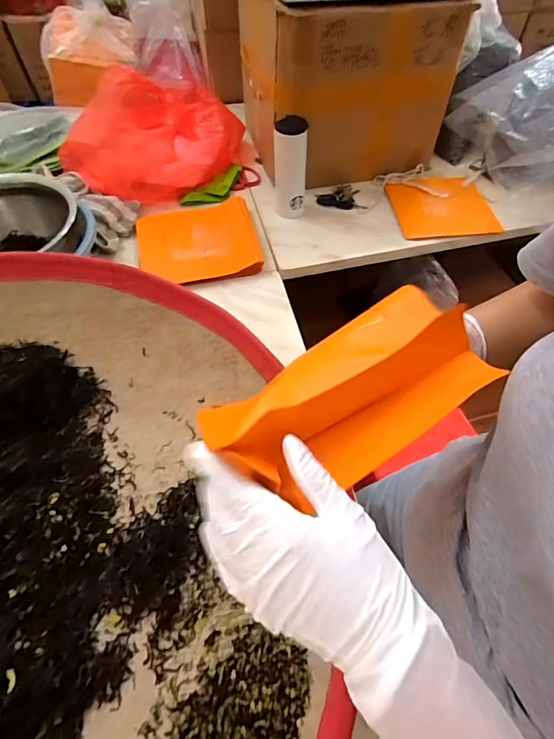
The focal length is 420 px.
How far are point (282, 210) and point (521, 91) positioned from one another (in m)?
0.610

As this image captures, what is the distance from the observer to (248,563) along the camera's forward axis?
26.2 cm

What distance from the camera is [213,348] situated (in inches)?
27.90

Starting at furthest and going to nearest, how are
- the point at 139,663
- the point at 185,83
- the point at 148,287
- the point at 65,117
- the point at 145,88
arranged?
the point at 185,83
the point at 65,117
the point at 145,88
the point at 148,287
the point at 139,663

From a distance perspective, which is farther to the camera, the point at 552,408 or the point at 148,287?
the point at 148,287

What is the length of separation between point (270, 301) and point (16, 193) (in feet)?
1.692

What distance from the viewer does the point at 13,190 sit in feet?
2.619

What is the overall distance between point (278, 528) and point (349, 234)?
2.643ft

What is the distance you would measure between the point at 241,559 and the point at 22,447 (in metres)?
0.503

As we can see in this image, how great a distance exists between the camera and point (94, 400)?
705 millimetres

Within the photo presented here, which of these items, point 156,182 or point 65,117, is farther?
point 65,117

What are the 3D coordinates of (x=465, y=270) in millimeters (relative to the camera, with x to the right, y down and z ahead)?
(840, -453, 1765)

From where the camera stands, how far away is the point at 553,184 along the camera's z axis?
2.963 feet

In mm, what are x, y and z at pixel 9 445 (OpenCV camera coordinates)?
(-362, 94, 634)

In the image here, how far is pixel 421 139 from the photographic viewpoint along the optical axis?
994 mm

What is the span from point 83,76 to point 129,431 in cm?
109.2

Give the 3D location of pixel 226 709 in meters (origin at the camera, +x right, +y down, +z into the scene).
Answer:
(-0.047, 0.338, 0.495)

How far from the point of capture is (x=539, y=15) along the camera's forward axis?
1.240 m

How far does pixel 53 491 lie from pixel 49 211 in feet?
1.806

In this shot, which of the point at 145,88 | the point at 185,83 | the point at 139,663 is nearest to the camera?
the point at 139,663

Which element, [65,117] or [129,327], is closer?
[129,327]

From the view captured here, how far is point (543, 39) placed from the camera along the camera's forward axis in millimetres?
1332

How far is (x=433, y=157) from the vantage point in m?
1.048
